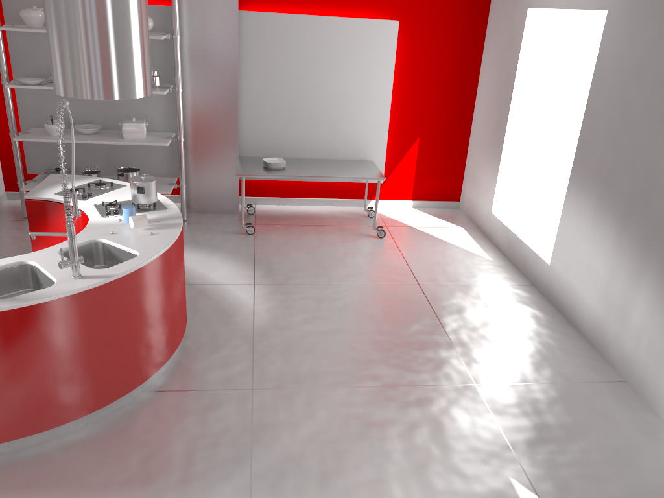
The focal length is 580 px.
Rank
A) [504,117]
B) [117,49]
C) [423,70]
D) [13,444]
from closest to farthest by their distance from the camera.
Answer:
[13,444]
[117,49]
[504,117]
[423,70]

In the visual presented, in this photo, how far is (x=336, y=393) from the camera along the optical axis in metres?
3.73

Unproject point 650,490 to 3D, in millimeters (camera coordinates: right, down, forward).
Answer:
(1720, 1307, 3110)

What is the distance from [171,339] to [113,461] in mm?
905

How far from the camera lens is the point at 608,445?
3.43 meters

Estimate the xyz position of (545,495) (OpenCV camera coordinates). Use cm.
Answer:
(112, 130, 304)

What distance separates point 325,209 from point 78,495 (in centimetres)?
468

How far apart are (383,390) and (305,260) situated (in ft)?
6.87

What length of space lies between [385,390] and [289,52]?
3.93m

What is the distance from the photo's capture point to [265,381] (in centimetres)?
379

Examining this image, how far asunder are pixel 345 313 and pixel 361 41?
10.3 feet

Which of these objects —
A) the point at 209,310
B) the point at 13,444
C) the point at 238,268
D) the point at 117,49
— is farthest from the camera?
the point at 238,268

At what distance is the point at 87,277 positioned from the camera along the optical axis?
3.09 meters

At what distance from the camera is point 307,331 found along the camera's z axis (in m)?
4.41

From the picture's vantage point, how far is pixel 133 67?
3.80 meters

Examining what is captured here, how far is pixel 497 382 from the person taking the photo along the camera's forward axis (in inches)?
155

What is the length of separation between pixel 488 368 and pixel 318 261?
2.10m

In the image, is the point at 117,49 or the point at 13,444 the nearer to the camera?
the point at 13,444

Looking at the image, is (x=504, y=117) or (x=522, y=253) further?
(x=504, y=117)

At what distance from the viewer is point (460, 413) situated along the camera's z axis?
3615 millimetres

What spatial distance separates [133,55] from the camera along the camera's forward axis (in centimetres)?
378

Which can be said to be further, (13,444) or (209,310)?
(209,310)

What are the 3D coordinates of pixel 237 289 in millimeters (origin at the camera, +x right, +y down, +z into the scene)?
(-822, 351, 4975)
